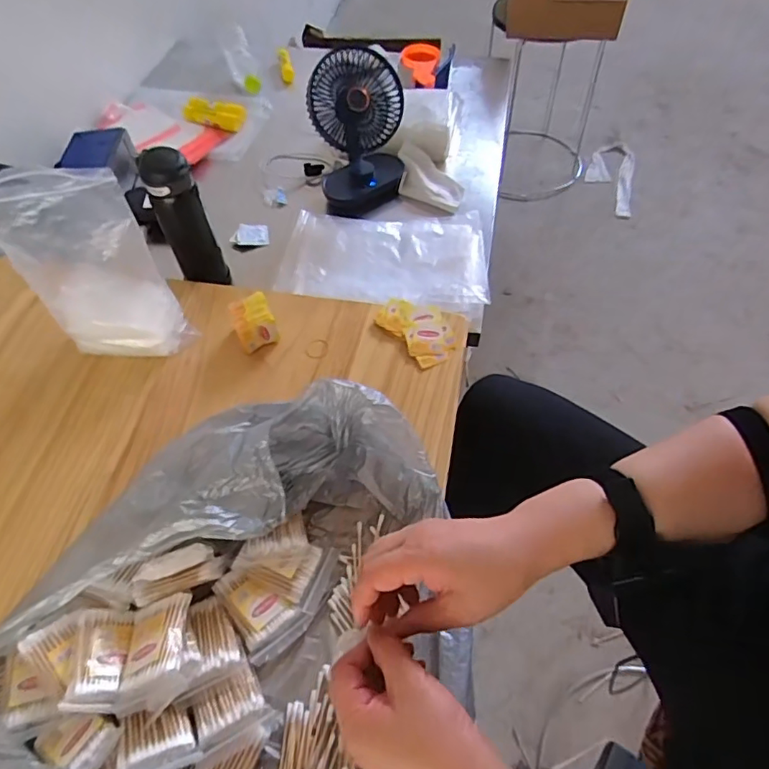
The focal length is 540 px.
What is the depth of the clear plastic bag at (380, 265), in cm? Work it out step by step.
Endpoints: (287, 245), (488, 274)
True size ≈ 31.8 cm
Size in pixels = √((488 − 287)² + (274 − 245)²) = 203 px
Depth = focal length × true size ÷ size in pixels = 540 × 31.8 ÷ 203 = 84.6 cm
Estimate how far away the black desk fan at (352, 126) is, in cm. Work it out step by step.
Endpoints: (355, 46), (354, 218)
True size ≈ 28.2 cm
Size in pixels = √((355 − 354)² + (218 − 46)²) = 172 px
Depth = focal length × true size ÷ size in pixels = 540 × 28.2 ÷ 172 = 88.5 cm
